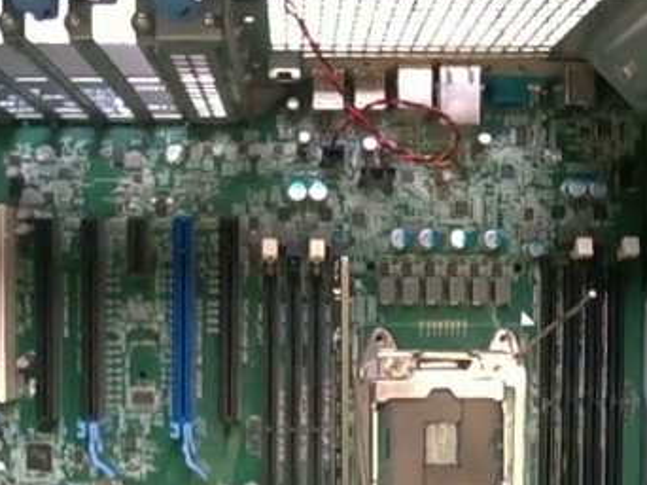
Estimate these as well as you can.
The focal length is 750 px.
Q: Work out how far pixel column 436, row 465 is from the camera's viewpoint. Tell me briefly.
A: The camera is 13.2 inches from pixel column 436, row 465.
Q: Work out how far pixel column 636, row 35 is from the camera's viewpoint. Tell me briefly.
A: The camera is 10.4 inches from pixel column 636, row 35.
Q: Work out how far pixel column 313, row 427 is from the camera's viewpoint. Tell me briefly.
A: The camera is 13.1 inches from pixel column 313, row 427.
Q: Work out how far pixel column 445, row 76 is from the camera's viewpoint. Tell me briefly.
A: The camera is 12.6 inches from pixel column 445, row 76.
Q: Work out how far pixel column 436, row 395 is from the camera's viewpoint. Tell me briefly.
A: The camera is 13.3 inches from pixel column 436, row 395.
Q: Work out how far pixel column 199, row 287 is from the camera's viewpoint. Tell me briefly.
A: The camera is 13.3 inches from pixel column 199, row 287.
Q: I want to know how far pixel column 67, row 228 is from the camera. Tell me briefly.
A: Around 13.3 inches.
